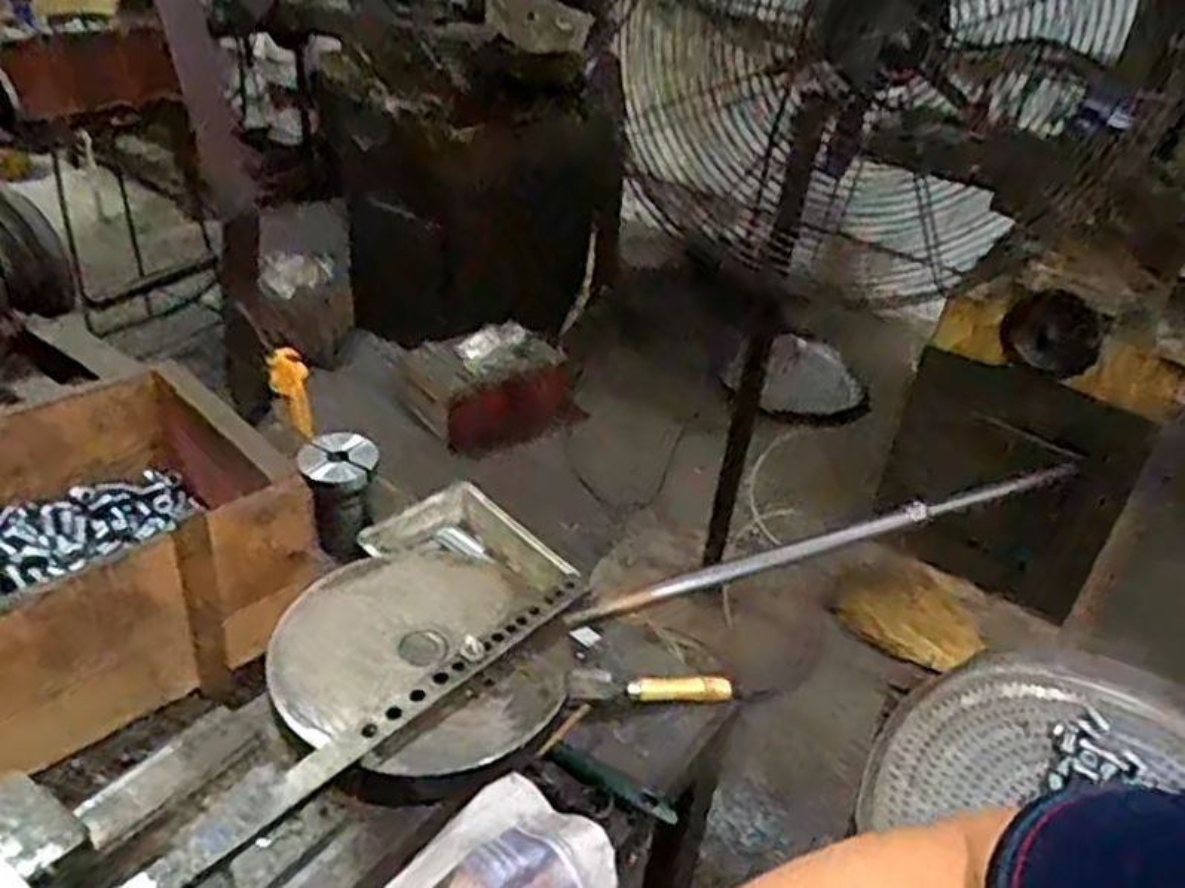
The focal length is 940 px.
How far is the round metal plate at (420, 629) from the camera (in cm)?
61.0
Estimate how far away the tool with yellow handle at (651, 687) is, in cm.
76.5
